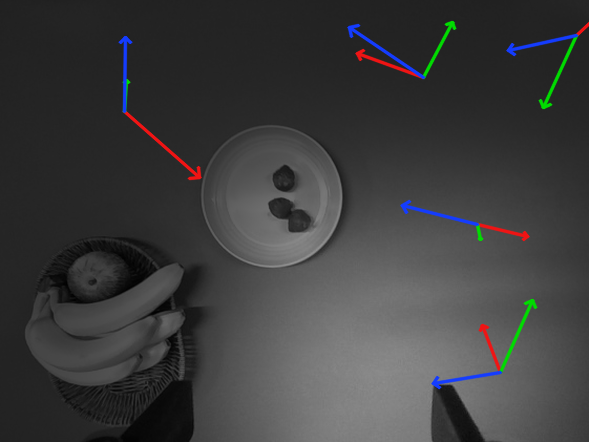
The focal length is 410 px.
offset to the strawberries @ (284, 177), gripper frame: left by 6.6 cm, up by 13.1 cm and forward by 40.9 cm
